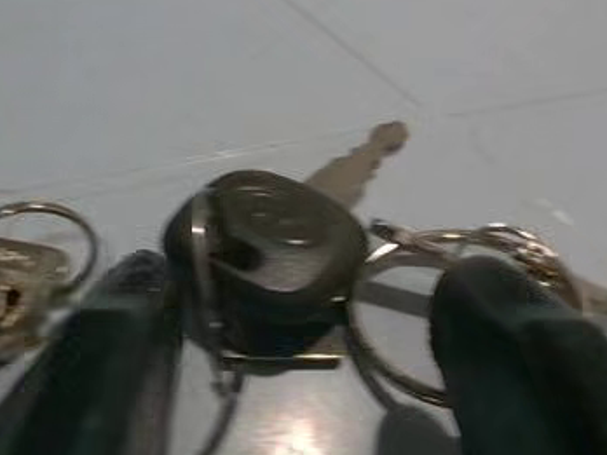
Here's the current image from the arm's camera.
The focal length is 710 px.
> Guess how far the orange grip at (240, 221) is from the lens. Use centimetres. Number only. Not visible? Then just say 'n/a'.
n/a
> So how far is the spot at (597, 405) from the spot at (77, 185), in centimetres? Number only.
9.6
> what is distance of the spot at (572, 135) to the camera
Use centimetres. Number only.
17.9
